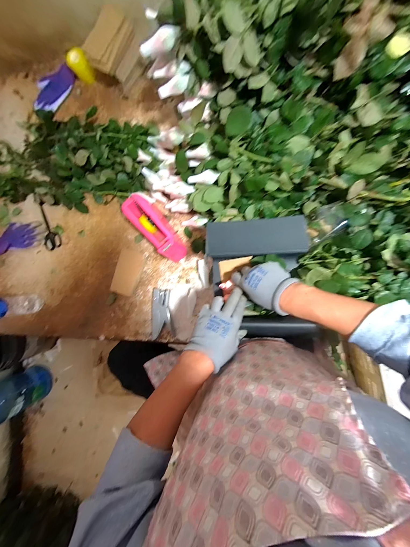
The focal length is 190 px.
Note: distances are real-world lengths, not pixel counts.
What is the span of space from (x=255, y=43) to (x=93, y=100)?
0.587 m

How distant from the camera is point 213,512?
160mm

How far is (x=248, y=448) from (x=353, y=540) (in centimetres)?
8.7

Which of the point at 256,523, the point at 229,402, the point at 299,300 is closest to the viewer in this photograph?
the point at 256,523

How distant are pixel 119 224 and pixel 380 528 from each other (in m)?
0.727

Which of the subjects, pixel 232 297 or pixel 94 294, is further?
pixel 94 294

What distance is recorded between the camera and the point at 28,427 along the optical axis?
1.333 m

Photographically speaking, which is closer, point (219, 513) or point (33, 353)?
point (219, 513)

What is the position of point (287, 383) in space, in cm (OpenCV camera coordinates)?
(10.6, 14.3, 25.2)

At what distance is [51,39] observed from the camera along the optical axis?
681 mm

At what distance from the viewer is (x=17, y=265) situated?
687 millimetres

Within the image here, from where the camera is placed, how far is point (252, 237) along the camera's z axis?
0.437 meters

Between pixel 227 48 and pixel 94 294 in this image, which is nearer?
pixel 227 48

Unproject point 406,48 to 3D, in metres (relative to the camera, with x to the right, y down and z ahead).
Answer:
(0.400, -0.446, 0.386)

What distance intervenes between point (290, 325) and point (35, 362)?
184.4cm

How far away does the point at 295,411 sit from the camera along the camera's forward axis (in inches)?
8.44

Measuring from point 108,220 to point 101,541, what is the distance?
2.226 feet

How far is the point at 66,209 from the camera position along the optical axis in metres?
0.676

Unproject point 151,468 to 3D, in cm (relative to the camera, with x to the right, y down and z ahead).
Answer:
(-7.7, 28.2, 28.1)

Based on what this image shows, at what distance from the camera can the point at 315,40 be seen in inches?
14.70

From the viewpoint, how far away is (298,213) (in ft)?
1.718

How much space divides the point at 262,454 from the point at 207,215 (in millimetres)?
525

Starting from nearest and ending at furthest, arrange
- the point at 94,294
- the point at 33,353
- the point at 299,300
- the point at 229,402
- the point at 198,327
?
the point at 229,402
the point at 299,300
the point at 198,327
the point at 94,294
the point at 33,353
